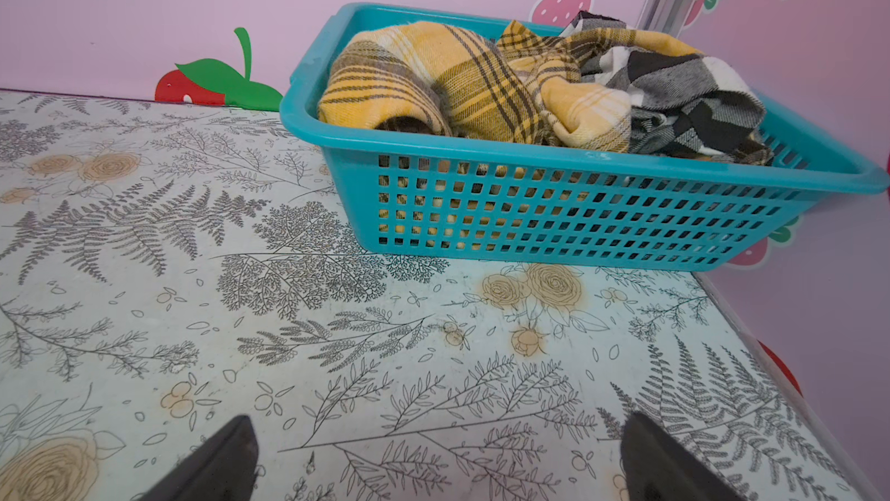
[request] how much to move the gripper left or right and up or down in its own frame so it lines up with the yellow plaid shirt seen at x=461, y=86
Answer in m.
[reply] 0.017 m to the right, 0.054 m up
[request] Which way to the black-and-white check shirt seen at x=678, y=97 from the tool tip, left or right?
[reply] Right
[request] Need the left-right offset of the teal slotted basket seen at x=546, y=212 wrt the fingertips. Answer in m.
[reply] 0.069 m to the right
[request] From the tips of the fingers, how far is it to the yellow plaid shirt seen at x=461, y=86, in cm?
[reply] Approx. 19.9 cm
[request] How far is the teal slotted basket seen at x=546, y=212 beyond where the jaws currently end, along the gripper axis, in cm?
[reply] Approx. 14.8 cm
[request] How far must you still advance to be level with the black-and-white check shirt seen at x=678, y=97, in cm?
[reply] Approx. 16.3 cm
